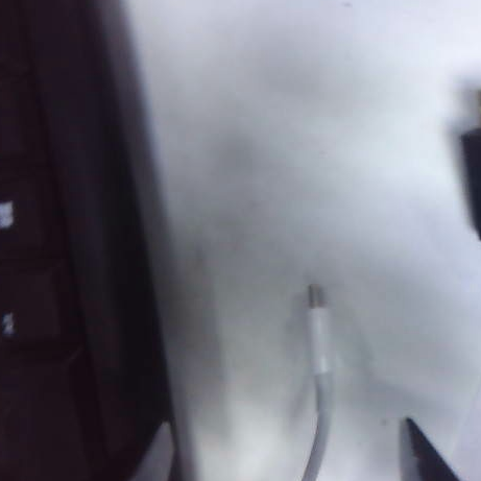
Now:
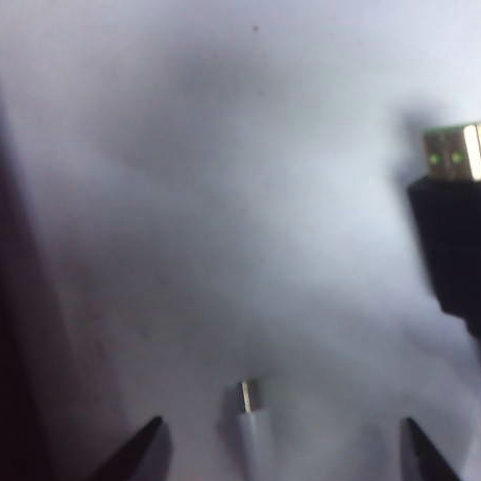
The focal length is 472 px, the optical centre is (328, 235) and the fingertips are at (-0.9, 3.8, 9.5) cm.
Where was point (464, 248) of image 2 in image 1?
out of view
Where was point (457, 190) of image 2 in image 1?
out of view
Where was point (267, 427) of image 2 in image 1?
[328, 325]
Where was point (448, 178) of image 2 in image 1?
out of view
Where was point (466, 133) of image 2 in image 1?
out of view
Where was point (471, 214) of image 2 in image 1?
out of view
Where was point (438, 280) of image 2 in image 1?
[478, 211]
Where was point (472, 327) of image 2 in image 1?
out of view
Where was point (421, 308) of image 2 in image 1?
[462, 241]
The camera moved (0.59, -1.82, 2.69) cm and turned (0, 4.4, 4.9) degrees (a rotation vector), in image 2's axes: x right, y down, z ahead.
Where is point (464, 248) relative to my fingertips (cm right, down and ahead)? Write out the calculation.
Same point in image 1: out of view, so can't triangulate
Depth by eye ≈ 9.1 cm
Right of the camera = (x - centre x) * depth / focal length = (464 - 328) * 9.1 / 472 = 2.6 cm
Down from the camera = (y - centre y) * depth / focal length = (248 - 235) * 9.1 / 472 = 0.3 cm
From the fingertips = (right, down, depth) - fingertips = (2.6, 0.3, 9.1) - (-0.9, 3.8, 9.5) = (3.5, -3.5, -0.4) cm
If I closed now, would that point be between the fingertips? no
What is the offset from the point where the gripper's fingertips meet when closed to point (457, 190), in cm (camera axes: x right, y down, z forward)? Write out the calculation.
Same point in image 1: out of view, so can't triangulate
Depth by eye ≈ 8.7 cm
Right of the camera = (x - centre x) * depth / focal length = (457 - 328) * 8.7 / 472 = 2.4 cm
Down from the camera = (y - centre y) * depth / focal length = (190 - 235) * 8.7 / 472 = -0.8 cm
From the fingertips = (right, down, depth) - fingertips = (2.4, -0.8, 8.7) - (-0.9, 3.8, 9.5) = (3.3, -4.6, -0.8) cm
If I closed now, would that point be between the fingertips? no
